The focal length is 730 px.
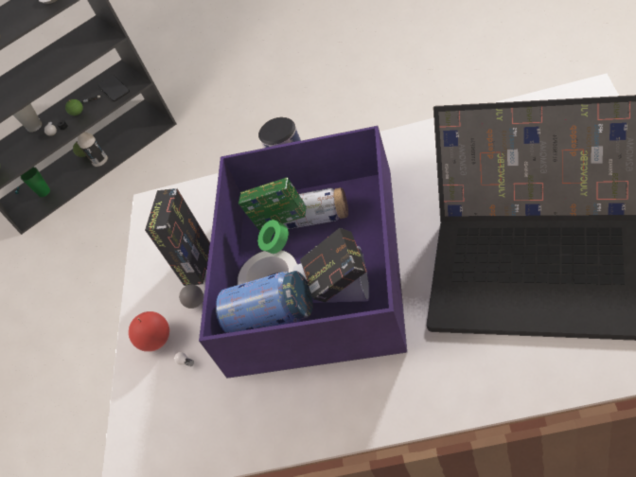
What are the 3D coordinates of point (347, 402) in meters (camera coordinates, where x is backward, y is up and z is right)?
(-1.113, -0.251, 0.046)

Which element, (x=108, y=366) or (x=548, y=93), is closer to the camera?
(x=548, y=93)

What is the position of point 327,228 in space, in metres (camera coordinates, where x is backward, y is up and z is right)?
(-1.341, 0.018, 0.018)

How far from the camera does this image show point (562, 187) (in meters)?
1.183

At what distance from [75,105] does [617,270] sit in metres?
2.243

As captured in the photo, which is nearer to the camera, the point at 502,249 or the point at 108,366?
the point at 502,249

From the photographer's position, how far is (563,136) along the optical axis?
1.154 meters

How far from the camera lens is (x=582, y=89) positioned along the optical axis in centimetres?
139.7

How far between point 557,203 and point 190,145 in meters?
1.954

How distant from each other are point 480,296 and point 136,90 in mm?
2047

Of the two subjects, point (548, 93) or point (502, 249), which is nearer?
point (502, 249)

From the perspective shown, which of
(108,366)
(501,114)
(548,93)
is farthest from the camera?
(108,366)

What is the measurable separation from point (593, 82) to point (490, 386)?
0.677 meters

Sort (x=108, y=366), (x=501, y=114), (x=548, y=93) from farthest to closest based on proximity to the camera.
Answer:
(x=108, y=366) → (x=548, y=93) → (x=501, y=114)

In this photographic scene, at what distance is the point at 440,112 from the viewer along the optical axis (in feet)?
3.944

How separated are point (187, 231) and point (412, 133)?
483 millimetres

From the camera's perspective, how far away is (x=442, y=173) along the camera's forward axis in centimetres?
123.8

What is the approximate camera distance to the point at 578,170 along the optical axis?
1.166m

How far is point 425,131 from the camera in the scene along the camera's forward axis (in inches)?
56.63

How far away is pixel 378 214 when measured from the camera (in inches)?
52.39

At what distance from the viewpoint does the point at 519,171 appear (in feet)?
3.925

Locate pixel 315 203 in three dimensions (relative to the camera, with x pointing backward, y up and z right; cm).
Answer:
(-131.1, 6.4, -0.4)

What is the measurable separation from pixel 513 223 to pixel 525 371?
27.3cm
